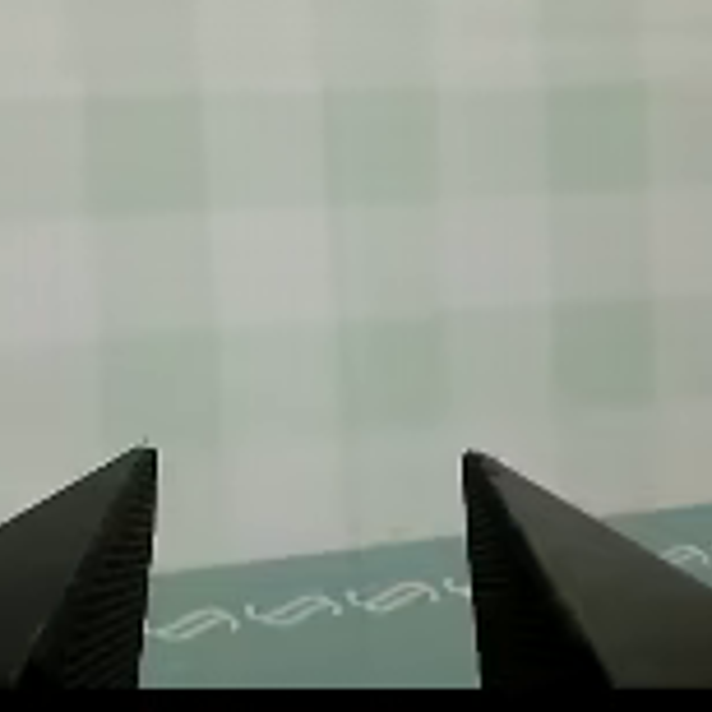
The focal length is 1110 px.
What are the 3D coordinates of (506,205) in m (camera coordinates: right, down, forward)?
(0.053, -0.053, 0.391)

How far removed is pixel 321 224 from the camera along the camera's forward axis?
0.375 m

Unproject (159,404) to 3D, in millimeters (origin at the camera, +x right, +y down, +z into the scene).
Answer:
(-65, 16, 365)

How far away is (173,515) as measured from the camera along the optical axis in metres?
0.368

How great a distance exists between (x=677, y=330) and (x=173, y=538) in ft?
0.646

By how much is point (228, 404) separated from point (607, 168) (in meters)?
0.160

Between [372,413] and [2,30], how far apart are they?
174mm

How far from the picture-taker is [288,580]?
1.247ft

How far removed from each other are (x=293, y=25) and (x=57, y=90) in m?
0.080

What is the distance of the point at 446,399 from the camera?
391 millimetres

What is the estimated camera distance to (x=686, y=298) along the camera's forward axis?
0.412 metres

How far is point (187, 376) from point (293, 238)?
0.192 feet

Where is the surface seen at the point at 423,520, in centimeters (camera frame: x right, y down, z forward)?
(2.3, 5.7, 39.1)

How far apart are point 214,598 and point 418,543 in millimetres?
73

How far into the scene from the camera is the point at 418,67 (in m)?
0.379

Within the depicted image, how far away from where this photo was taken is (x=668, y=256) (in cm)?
40.9

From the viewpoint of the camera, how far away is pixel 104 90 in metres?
0.353

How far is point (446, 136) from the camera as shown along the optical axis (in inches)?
15.10
